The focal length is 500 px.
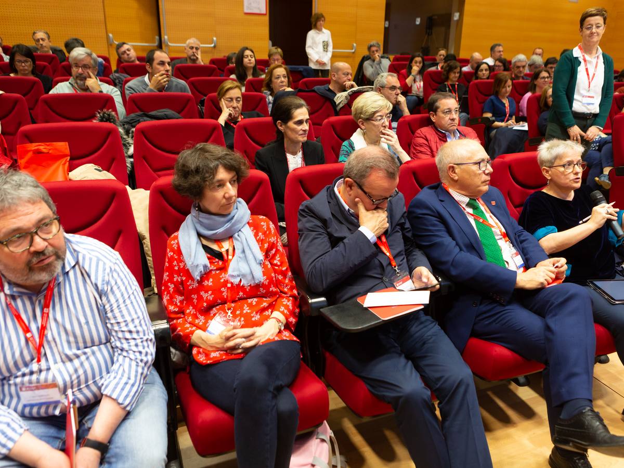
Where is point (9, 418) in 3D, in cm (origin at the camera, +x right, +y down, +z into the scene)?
(-68, 42, 113)

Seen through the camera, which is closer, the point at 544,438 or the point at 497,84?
the point at 544,438

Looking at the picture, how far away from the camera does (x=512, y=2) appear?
1004cm

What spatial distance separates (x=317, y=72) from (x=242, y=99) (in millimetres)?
3888

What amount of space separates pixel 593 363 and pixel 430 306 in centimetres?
52

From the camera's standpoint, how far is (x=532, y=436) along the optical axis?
1.77 metres

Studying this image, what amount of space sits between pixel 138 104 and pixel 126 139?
56 centimetres

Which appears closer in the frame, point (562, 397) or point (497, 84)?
point (562, 397)

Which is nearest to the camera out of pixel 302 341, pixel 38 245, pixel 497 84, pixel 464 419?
pixel 38 245

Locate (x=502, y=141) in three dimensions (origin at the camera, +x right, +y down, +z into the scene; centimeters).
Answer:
(173, -85, 448)

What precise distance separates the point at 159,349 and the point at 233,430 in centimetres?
31

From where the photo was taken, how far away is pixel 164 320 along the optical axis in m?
1.36

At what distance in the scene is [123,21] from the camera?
788 cm

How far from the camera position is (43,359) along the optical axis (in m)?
1.21

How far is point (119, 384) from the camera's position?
1.24 m

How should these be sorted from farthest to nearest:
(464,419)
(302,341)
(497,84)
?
(497,84), (302,341), (464,419)

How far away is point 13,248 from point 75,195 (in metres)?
0.50

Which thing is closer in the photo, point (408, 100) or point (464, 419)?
point (464, 419)

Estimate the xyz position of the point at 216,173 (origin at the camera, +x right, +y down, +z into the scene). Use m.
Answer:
(-0.29, -0.18, 1.52)

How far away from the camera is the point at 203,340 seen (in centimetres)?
141

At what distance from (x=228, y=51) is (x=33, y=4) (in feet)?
9.54

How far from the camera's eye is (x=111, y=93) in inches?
153

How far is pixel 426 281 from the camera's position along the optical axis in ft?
5.27
